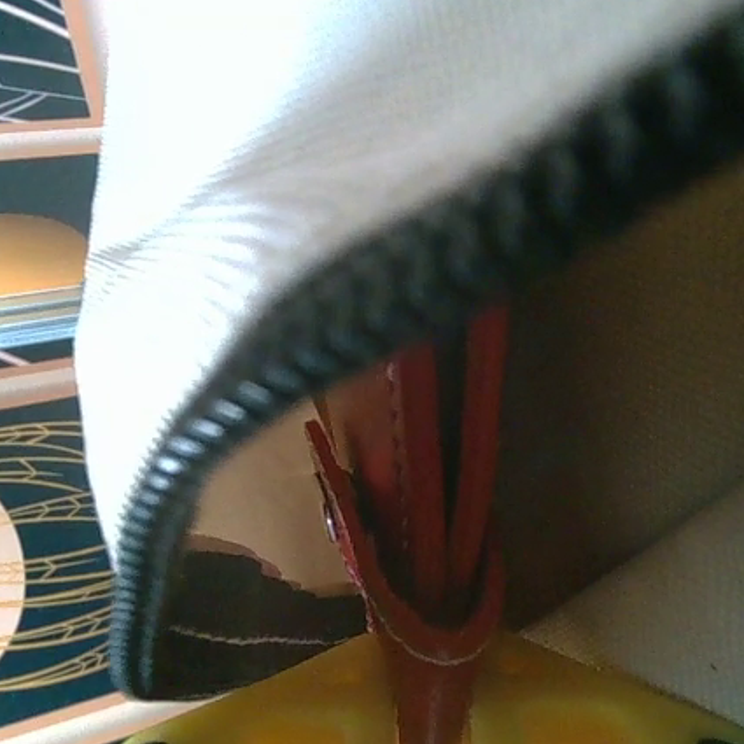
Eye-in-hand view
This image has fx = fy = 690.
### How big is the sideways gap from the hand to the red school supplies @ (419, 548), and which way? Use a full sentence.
Centering the tool tip on the red school supplies @ (419, 548) calls for a sideways translation of 0.002 metres left.

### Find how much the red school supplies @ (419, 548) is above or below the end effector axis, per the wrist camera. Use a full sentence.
Measured in the wrist cam image, the red school supplies @ (419, 548)'s vertical distance from the end effector's aim line is 0.024 metres up.

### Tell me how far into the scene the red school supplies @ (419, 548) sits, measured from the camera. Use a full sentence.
The distance from the camera to the red school supplies @ (419, 548) is 0.078 metres.

